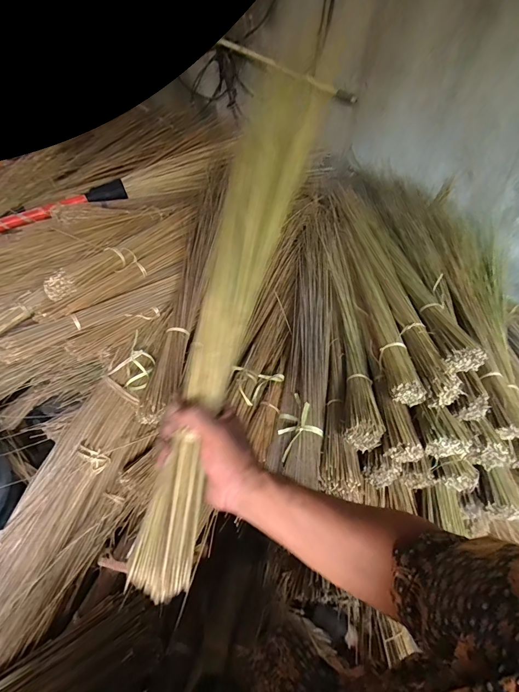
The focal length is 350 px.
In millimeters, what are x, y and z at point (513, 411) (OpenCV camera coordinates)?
(484, 125, 663)

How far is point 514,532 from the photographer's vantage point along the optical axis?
0.688 meters

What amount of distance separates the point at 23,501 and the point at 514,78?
1.408 m

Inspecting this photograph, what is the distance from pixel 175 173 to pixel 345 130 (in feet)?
2.050

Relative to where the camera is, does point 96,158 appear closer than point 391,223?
No

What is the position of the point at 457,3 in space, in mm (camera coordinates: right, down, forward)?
(499, -863, 876)

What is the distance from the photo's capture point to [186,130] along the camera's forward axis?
126.3 centimetres

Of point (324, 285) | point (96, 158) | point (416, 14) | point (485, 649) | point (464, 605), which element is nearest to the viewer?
point (485, 649)

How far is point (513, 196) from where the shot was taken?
98.5 cm

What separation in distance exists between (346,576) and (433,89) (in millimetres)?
1273

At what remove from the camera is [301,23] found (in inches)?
47.55

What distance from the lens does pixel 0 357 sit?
633 mm

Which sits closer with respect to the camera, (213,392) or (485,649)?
(485,649)

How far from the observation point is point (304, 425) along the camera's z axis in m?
0.621

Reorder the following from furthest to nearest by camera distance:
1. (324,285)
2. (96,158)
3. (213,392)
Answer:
(96,158)
(324,285)
(213,392)

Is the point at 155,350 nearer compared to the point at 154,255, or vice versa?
the point at 155,350

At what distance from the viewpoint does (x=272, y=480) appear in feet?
1.167

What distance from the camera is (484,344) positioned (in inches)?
30.78

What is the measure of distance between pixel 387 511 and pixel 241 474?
0.511ft

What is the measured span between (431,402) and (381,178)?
38.34 inches

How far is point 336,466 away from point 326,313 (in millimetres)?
361

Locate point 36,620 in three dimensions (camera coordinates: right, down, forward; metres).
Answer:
(-0.349, 0.429, 0.544)

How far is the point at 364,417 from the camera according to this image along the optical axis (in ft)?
1.933
